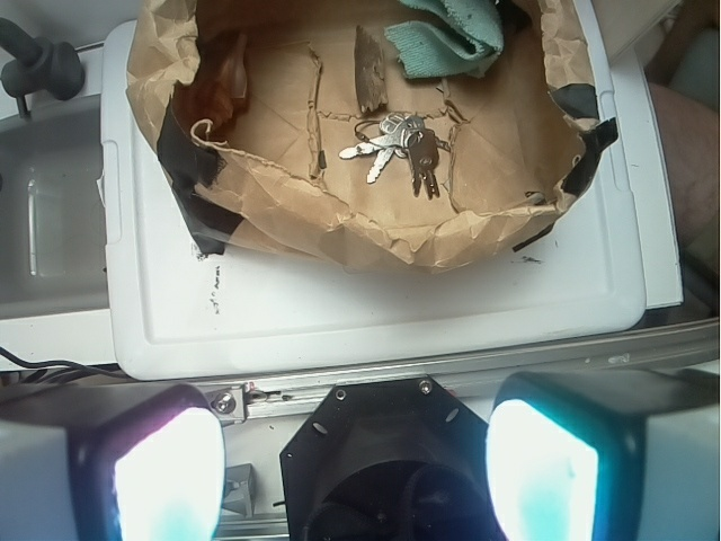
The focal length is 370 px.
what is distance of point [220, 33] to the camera 27.4 cm.
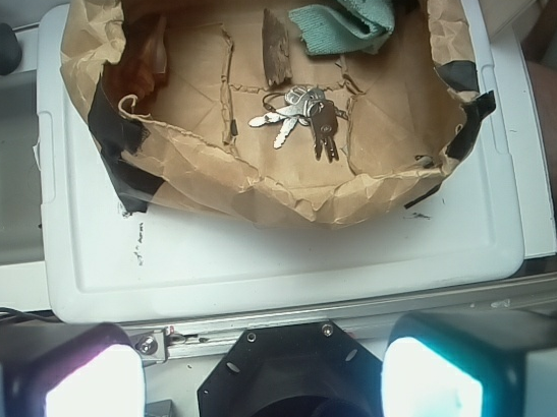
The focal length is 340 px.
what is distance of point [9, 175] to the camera 35.8 cm.
